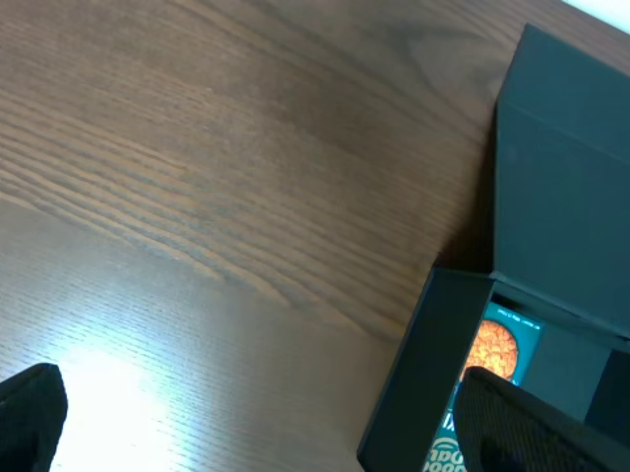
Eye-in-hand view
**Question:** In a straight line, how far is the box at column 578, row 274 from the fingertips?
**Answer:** 0.336 metres

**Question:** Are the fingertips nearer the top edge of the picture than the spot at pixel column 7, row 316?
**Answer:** no

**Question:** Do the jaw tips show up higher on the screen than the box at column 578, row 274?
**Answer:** no

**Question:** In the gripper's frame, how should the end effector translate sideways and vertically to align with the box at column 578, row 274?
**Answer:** 0.246 metres to the right, then 0.096 metres down

